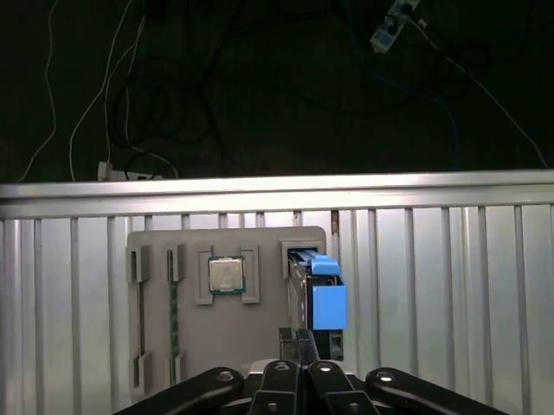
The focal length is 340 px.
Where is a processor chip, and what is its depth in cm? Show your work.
Location: (226, 268)
Opposite edges: (226, 257), (226, 293)
Size in pixels = 293 − 257 = 36 px
Physical size ≈ 3.7 cm
Distance = focal length × physical size ÷ size in pixels = 340 × 3.7 ÷ 36 = 34.9 cm
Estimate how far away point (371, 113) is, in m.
1.215
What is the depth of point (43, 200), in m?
0.364
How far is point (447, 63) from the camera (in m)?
1.218
